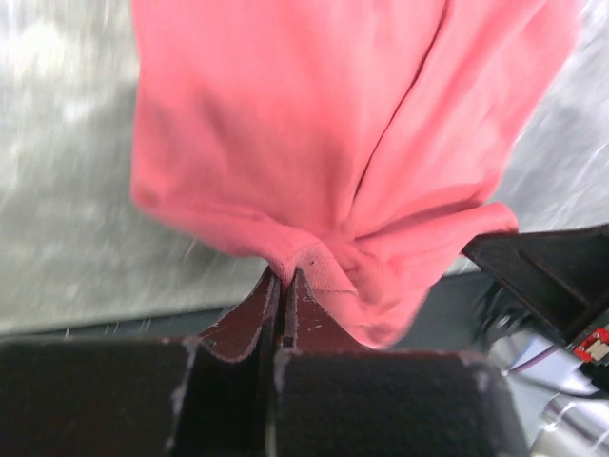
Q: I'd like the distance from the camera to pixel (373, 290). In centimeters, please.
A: I'd say 21.0 cm.
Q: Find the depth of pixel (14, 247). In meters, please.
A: It's about 0.141 m away.
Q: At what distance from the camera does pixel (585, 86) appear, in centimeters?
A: It's roughly 29.5 cm from the lens.
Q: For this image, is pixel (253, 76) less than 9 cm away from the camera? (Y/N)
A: N.
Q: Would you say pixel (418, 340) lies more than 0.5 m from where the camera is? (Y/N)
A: N.
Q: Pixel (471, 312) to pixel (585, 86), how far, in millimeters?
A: ~211 mm
